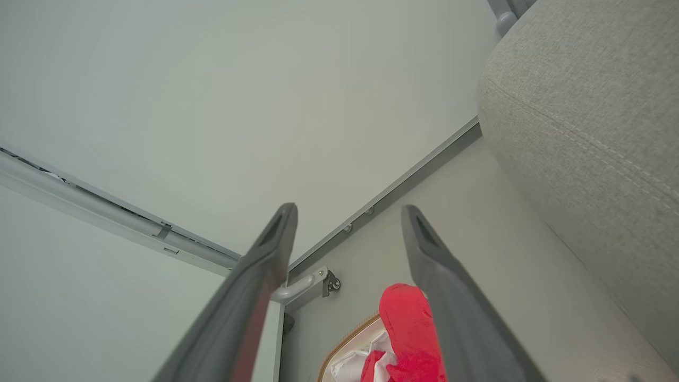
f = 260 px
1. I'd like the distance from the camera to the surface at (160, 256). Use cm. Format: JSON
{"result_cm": 66.5}
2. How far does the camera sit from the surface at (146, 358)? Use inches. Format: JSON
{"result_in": 20.4}
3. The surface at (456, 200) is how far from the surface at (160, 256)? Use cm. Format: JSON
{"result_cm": 76.9}
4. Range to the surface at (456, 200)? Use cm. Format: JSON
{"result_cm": 64.6}
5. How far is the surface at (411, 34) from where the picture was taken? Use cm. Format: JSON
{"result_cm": 52.0}
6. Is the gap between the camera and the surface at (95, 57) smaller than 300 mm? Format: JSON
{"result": false}
